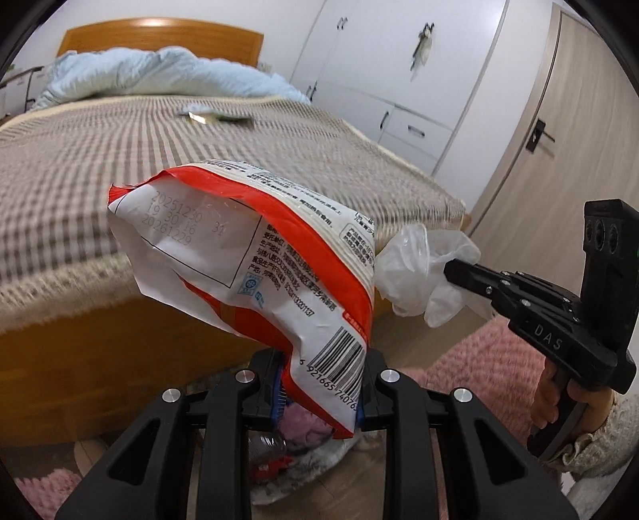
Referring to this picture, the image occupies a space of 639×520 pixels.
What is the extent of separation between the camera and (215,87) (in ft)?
2.373

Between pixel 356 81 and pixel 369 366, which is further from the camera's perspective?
pixel 356 81

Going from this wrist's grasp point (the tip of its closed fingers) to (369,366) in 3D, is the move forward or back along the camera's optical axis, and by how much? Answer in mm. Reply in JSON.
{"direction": "back", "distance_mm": 44}

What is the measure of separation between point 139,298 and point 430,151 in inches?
57.71

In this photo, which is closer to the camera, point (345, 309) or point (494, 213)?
point (345, 309)

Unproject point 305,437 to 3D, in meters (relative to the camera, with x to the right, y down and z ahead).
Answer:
(-0.016, 0.255, 0.311)

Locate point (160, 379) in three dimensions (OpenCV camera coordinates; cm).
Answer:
(-18.4, 13.1, 22.9)

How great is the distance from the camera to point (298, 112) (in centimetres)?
87.1

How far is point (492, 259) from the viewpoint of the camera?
3.474 ft

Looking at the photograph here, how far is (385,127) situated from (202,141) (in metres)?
1.437

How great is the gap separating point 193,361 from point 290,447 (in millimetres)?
218

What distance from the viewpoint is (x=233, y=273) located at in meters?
0.079

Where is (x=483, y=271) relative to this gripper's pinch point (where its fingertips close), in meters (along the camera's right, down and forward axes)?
(0.122, -0.033, 0.017)

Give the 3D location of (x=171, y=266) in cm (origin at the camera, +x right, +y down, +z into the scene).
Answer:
(-5.3, -0.1, 8.0)

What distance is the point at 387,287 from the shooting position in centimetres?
19.5

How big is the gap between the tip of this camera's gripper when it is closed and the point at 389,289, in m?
0.089

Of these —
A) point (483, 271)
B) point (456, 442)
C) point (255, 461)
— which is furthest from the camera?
point (255, 461)

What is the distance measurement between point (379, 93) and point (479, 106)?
0.679 meters

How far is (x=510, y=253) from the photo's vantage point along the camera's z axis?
97.6 cm

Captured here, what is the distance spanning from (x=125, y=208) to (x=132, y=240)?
0.047 ft

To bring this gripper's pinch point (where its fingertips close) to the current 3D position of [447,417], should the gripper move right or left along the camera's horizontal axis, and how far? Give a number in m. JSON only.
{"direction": "right", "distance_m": 0.042}

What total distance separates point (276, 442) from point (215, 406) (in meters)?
0.339

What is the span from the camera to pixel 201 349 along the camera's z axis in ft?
0.797

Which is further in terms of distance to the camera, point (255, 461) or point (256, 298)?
point (255, 461)

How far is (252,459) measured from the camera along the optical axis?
0.282m

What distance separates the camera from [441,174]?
1.171m

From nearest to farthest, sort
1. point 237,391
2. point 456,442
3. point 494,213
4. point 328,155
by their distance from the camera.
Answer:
point 456,442, point 237,391, point 328,155, point 494,213
